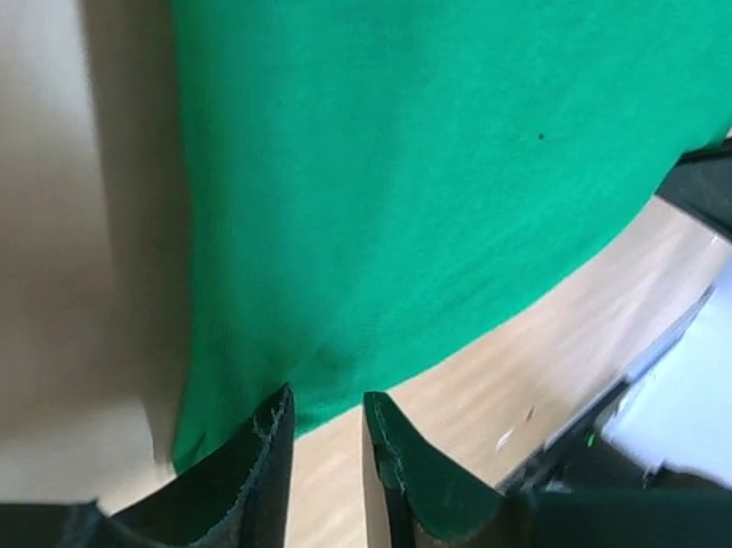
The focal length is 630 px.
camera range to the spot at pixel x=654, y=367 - 29.6 in
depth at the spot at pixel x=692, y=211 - 10.3 in
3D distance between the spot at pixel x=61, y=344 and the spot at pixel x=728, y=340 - 32.3 in
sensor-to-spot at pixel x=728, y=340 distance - 29.7 in
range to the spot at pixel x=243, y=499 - 3.1 in
